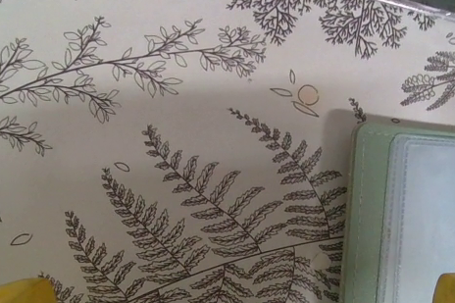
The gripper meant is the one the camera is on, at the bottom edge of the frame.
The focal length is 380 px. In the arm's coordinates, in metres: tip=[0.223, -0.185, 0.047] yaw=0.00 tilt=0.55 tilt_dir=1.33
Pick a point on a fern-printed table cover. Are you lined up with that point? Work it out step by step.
Fern-printed table cover: at (141, 108)
Spot straight below the gripper: (228, 264)
Error right in the picture ≈ -0.029 m
Error up in the picture ≈ 0.052 m
Picture right, in the arm's axes = (cos(yaw), sin(yaw)) = (cos(0.00), sin(0.00)) = (1.000, 0.000)
Picture up, in the arm's axes = (-sin(yaw), cos(yaw)) = (0.000, 1.000)
Move = error right · picture right + error up · picture up = -0.029 · (1.000, 0.000) + 0.052 · (0.000, 1.000) = (-0.029, 0.052) m
Goal = tip + move = (0.223, -0.185) + (-0.029, 0.052) = (0.194, -0.133) m
Length of the move = √((-0.029)² + 0.052²) = 0.060 m
Lined up (within 0.02 m)? 0.060 ≥ 0.02, so no
